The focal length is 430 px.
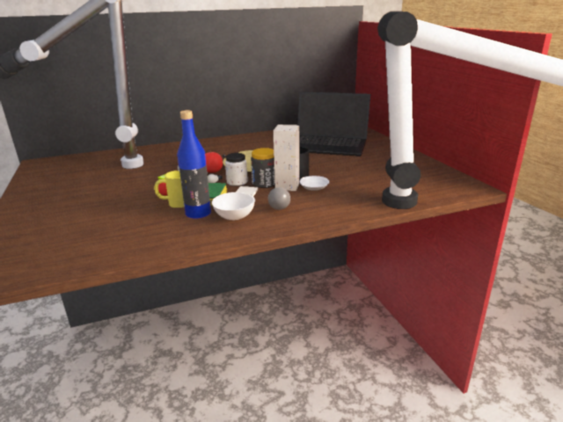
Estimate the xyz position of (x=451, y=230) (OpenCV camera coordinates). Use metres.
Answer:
(0.645, 0.075, 1.627)

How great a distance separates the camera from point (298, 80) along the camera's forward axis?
2.011m

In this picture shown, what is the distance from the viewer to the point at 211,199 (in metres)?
1.301

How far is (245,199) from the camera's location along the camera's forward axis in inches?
50.33

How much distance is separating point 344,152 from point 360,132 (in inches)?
8.41

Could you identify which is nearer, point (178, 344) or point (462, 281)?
point (462, 281)

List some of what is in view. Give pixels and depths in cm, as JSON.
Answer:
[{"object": "jar", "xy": [236, 169], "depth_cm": 142.1}, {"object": "bowl", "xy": [232, 204], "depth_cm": 128.6}, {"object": "bottle", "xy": [193, 170], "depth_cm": 118.1}]

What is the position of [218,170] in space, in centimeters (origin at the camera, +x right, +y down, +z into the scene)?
(-22.8, -14.8, 155.6)

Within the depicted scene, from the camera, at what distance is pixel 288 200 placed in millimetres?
1255

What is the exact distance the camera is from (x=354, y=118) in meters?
1.863

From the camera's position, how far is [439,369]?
1843 mm

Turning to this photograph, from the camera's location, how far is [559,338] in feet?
6.548

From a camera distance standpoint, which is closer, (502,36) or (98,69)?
(502,36)

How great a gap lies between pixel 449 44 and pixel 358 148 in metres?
0.700

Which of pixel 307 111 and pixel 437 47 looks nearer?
pixel 437 47

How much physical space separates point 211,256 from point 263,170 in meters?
0.421

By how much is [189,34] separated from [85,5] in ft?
1.542

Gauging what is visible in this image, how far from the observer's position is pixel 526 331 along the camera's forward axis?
2.037 metres
